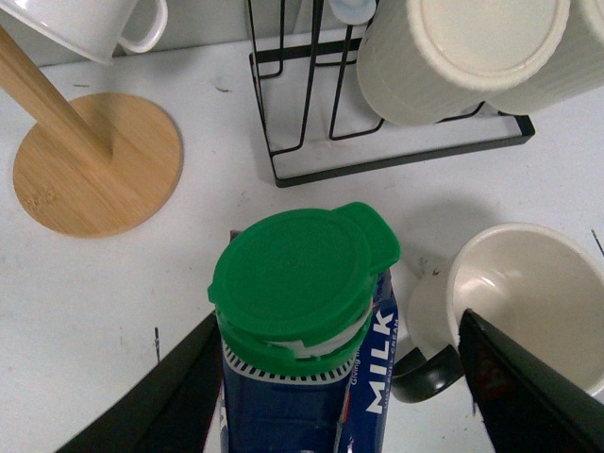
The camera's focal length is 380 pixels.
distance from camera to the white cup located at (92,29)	7in.
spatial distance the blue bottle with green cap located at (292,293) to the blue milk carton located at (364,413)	3in.
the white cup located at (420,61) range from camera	7in.
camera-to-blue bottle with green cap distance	3in.
